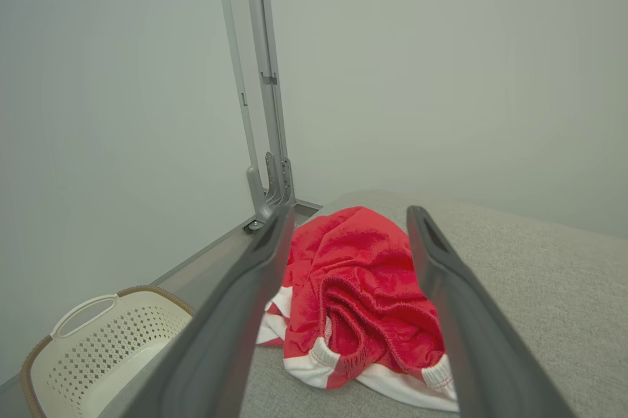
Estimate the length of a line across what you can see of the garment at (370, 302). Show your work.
Real size ≈ 14.4 cm
Edge pixels: (356, 378), (387, 218)
Size in the image = √((387 − 356)² + (378 − 218)²) = 163 px
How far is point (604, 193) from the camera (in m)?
0.584
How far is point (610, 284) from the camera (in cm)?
27.5
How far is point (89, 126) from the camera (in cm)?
51.7
